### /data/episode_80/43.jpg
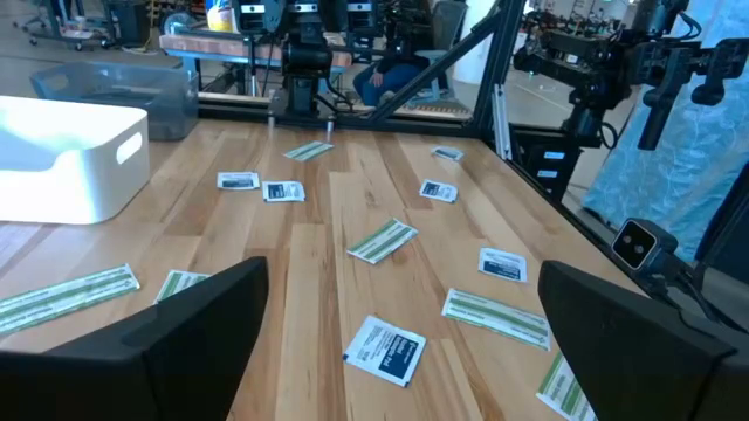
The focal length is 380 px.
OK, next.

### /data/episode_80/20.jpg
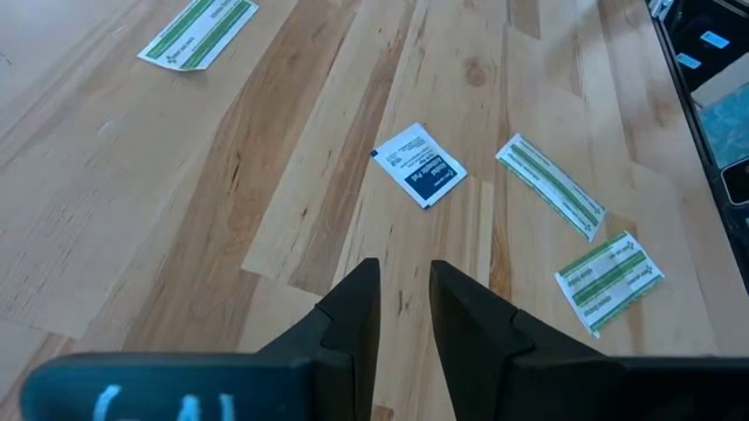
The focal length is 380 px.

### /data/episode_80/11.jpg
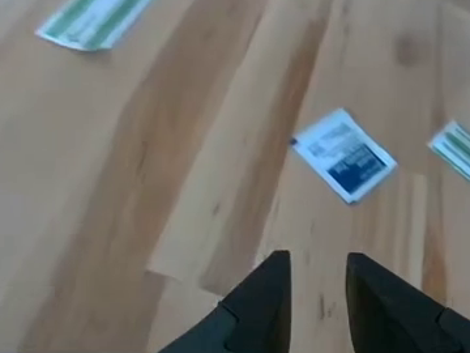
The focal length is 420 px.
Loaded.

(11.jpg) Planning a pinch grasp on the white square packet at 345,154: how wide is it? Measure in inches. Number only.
2.0
